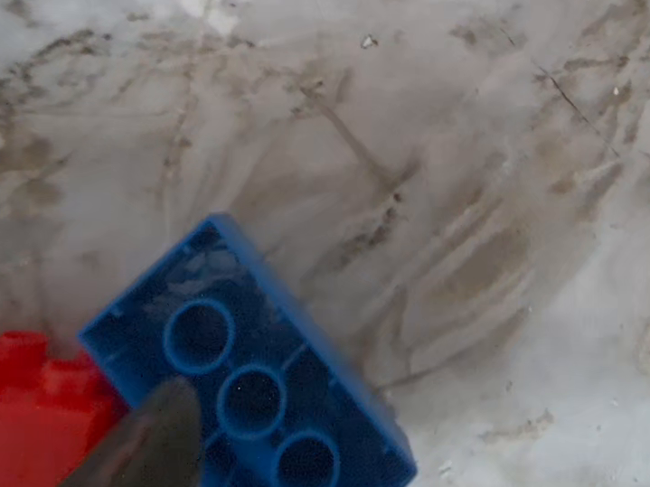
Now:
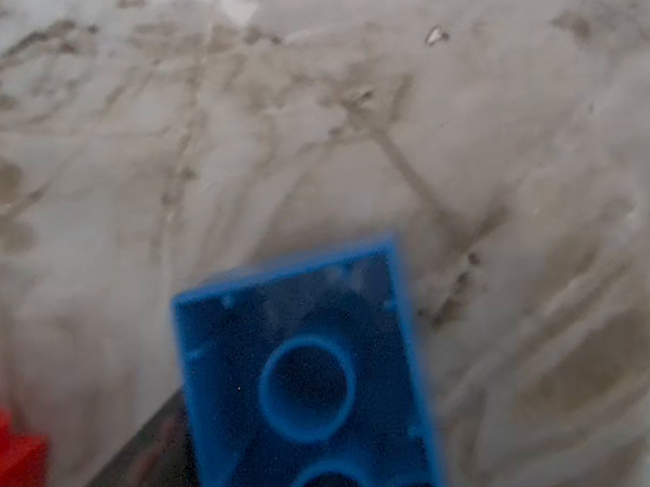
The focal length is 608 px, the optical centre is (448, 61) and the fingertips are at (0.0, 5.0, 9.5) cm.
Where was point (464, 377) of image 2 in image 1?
[392, 281]
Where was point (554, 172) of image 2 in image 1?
[452, 135]
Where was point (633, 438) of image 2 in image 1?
[509, 317]
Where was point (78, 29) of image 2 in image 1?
[95, 36]
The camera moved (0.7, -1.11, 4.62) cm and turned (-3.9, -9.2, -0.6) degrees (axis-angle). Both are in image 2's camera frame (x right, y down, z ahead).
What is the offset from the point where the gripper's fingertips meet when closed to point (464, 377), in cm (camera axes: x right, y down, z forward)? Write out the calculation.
Match in image 1: (392, 281)
Lens distortion: small
With the camera's turn undone = (392, 281) rotated by (3.9, 9.2, 0.6) degrees = (488, 235)
Disparity in y = 235 − 377 = -142 px
Pixels from centre = 235 − 61 = 174 px
Depth = (focal length × move down − pixels from centre × move ahead) / disparity = (608 × (-1.11) − 174 × 4.62) / (-142) = (-674.88 − 803.88) / (-142) = -1478.76 / (-142) = 10.4 cm
Right of the camera ≈ 0.3 cm
Down from the camera ≈ 5.0 cm
From the fingertips = (right, down, depth) − fingertips = (0.3, 5.0, 10.4) − (0.0, 5.0, 9.5) = (0.3, 0.0, 0.9) cm
If I closed now, would that point be between the fingertips? maybe
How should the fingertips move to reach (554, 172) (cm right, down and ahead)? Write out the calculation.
Match in image 1: (452, 135)
Lens distortion: small
With the camera's turn undone = (452, 135) rotated by (3.9, 9.2, 0.6) degrees = (550, 94)
Disparity in y = 94 − 172 = -78 px
Pixels from centre = 94 − 61 = 33 px
Depth = (focal length × move down − pixels from centre × move ahead) / disparity = (608 × (-1.11) − 33 × 4.62) / (-78) = (-674.88 − 152.46) / (-78) = -827.34 / (-78) = 10.6 cm
Right of the camera = (x − centre x) × depth / focal length = (554 − 448) × 10.6 / 608 = 1.8 cm
Down from the camera = (y − centre y) × depth / focal length = (172 − 61) × 10.6 / 608 = 1.9 cm
From the fingertips = (right, down, depth) − fingertips = (1.8, 1.9, 10.6) − (0.0, 5.0, 9.5) = (1.8, -3.1, 1.1) cm
If I closed now, would that point be between the fingertips? no
